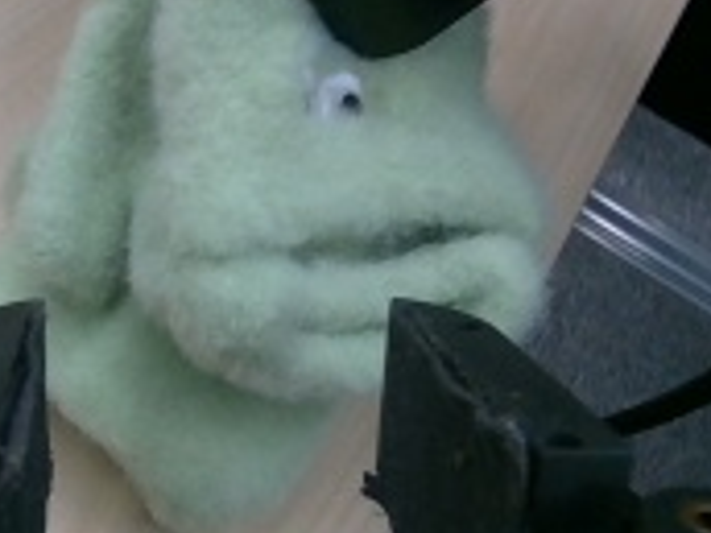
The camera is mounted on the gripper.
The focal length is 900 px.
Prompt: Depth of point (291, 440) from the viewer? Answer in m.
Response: It's 0.152m away.

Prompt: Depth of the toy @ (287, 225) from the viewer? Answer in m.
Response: It's 0.129m away.

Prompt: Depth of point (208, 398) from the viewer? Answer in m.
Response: It's 0.145m away.

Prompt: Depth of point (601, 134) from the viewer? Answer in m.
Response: It's 0.271m away.

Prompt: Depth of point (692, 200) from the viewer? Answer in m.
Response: It's 1.346m away.

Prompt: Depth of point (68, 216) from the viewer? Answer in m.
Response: It's 0.144m away.

